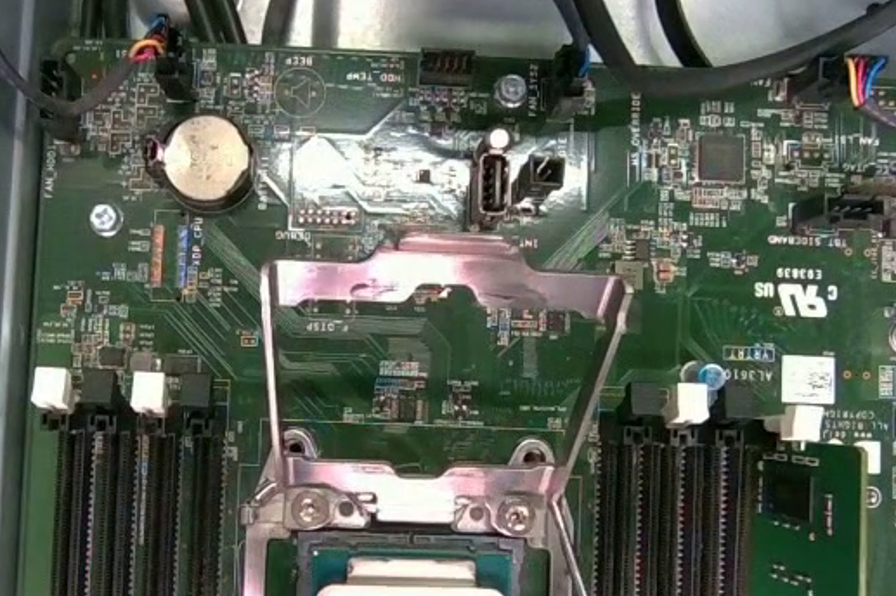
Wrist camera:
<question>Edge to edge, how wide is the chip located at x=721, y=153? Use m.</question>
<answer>0.011 m</answer>
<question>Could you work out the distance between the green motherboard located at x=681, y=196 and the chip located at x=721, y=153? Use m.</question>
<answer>0.014 m</answer>
